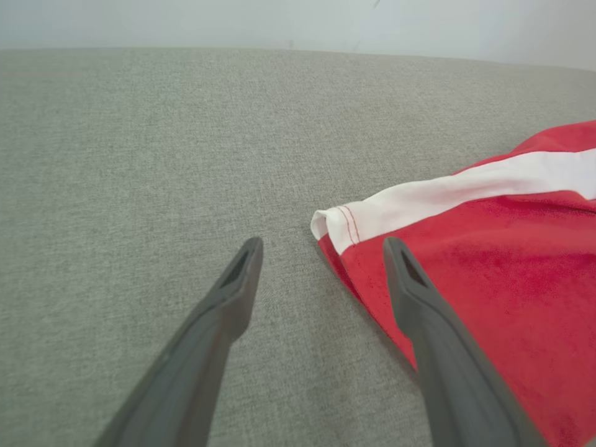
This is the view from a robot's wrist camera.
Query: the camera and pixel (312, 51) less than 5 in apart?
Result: no
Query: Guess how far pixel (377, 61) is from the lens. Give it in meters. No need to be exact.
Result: 0.29 m
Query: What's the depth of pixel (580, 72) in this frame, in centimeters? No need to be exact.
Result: 37 cm
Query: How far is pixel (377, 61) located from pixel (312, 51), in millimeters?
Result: 65 mm
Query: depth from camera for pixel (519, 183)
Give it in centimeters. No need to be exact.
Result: 17 cm
